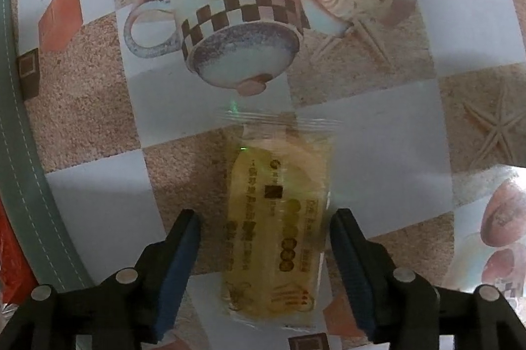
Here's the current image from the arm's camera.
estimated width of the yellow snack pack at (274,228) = 31 millimeters
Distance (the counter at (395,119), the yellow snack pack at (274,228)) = 55 millimeters
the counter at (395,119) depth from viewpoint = 98 millimeters
